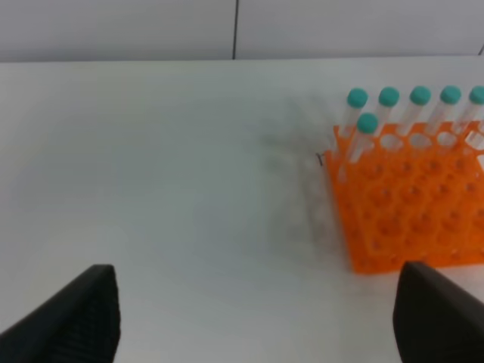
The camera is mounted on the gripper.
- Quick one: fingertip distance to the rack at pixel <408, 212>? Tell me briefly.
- Estimated at 405mm.
